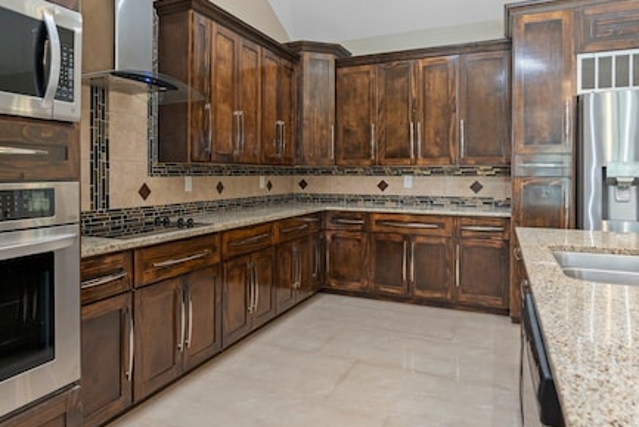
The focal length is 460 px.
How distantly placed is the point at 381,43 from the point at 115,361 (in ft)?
13.7

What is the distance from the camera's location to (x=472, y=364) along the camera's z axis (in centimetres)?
323

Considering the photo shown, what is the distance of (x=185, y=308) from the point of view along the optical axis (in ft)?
8.97

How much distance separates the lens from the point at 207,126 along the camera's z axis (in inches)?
127

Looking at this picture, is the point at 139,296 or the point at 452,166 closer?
the point at 139,296

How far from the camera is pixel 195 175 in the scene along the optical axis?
3.70 m

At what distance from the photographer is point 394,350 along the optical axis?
11.2 ft

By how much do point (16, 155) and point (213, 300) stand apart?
5.97 feet

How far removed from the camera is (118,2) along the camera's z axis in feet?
7.45

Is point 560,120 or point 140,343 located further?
point 560,120

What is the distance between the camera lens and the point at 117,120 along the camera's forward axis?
285 centimetres

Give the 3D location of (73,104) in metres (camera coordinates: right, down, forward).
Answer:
(-0.87, -0.38, 1.53)

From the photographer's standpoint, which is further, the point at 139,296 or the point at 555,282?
the point at 139,296

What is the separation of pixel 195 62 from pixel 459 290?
303cm

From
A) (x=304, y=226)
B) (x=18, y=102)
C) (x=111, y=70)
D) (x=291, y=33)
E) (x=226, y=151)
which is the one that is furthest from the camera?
(x=291, y=33)

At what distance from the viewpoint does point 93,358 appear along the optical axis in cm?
214

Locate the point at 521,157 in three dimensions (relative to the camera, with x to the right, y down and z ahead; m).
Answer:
(1.64, -0.47, 3.89)

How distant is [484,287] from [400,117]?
5.83ft

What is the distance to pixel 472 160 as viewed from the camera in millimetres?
4435

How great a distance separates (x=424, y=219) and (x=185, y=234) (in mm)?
2468

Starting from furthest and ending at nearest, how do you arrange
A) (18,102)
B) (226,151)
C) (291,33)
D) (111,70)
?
1. (291,33)
2. (226,151)
3. (111,70)
4. (18,102)

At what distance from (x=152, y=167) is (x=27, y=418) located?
6.56 feet

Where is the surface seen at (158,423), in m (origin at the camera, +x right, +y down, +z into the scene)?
(-0.83, 1.06, 2.39)
